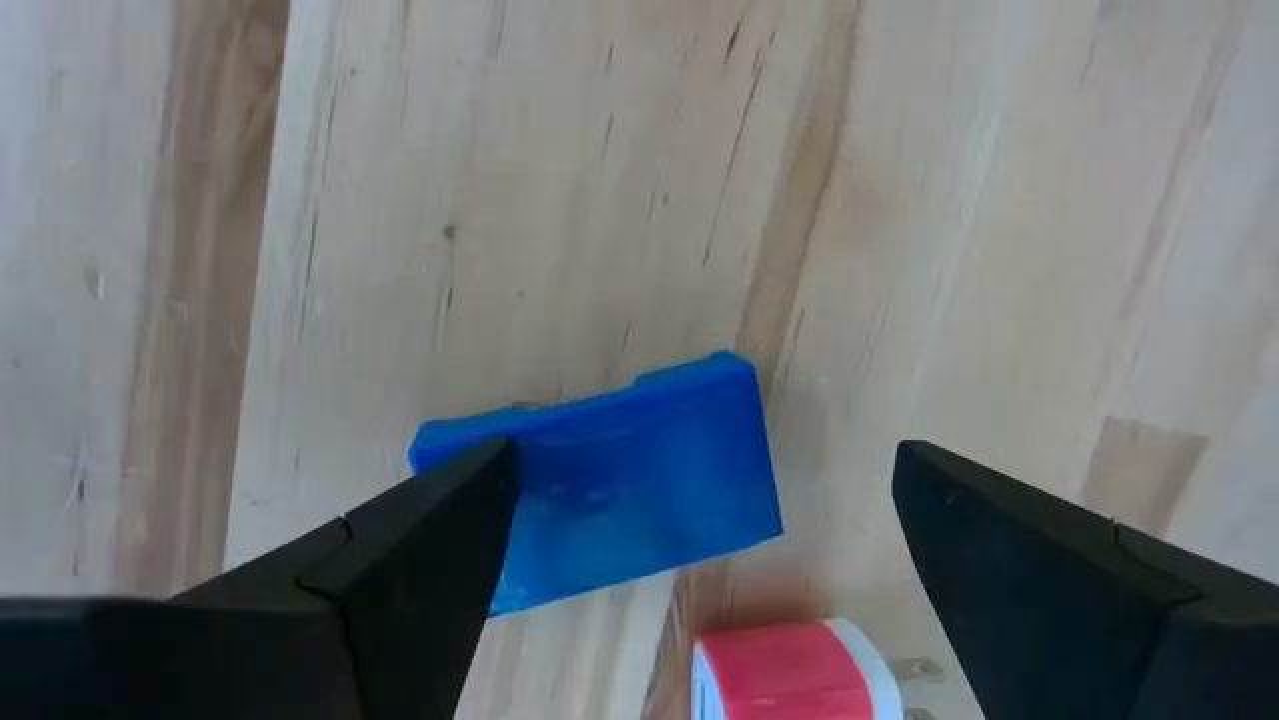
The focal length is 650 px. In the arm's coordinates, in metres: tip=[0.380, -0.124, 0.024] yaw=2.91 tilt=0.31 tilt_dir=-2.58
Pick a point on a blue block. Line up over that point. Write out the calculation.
Blue block: pixel (598, 481)
Spot straight below the gripper: (703, 478)
Offset right in the image ~ -0.017 m
Offset up in the image ~ 0.000 m
Image right, in the arm's axes = (cos(yaw), sin(yaw)) = (cos(2.91), sin(2.91)) = (-0.973, 0.230)
Image up, in the arm's axes = (-sin(yaw), cos(yaw)) = (-0.230, -0.973)
Move = offset right * image right + offset up * image up = -0.017 * (-0.973, 0.230) + 0.000 * (-0.230, -0.973) = (0.017, -0.004) m
Goal = tip + move = (0.380, -0.124) + (0.017, -0.004) = (0.397, -0.128) m
Length of the move = sqrt(0.017**2 + (-0.004)**2) = 0.017 m
Lined up before the move (within 0.02 m)? 0.017 < 0.02, so yes
